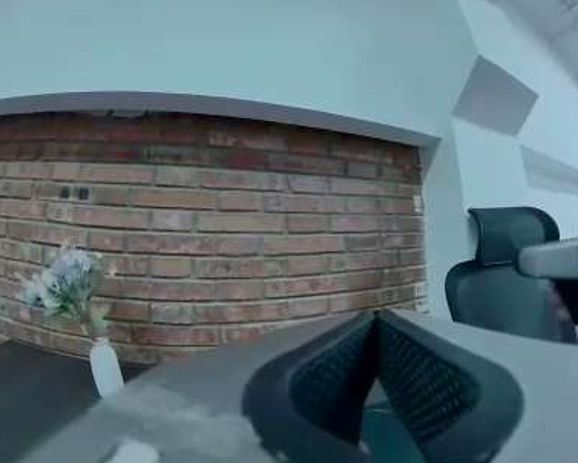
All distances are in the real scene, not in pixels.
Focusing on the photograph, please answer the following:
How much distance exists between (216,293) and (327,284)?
0.294 metres

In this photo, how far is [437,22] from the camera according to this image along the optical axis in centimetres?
49.8

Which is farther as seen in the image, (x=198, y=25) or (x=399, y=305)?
(x=399, y=305)

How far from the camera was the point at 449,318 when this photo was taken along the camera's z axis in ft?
1.927

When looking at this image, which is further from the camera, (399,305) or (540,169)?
(540,169)

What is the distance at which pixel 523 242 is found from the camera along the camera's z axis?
416 mm

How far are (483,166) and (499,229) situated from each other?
25.5cm

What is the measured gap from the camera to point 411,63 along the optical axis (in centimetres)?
57.4

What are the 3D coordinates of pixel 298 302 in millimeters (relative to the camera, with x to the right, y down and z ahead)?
(20, 196, 648)

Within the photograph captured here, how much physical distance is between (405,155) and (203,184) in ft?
2.139

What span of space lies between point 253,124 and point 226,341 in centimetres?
58.9

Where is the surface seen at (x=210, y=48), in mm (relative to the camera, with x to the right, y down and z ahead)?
(-231, -444, 496)

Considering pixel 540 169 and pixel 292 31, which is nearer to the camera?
pixel 292 31

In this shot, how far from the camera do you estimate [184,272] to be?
615mm

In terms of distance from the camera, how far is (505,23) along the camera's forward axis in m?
0.418

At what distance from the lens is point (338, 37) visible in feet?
1.775

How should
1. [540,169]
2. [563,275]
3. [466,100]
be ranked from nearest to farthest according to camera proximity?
[563,275]
[466,100]
[540,169]

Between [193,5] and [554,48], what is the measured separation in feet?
9.285

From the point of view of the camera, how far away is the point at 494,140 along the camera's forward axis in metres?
0.544

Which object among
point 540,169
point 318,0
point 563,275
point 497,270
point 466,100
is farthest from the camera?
point 540,169

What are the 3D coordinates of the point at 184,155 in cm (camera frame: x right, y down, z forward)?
(-29.0, -19.3, 61.8)

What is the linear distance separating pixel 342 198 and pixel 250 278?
0.341m

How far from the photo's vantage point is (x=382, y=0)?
566 mm
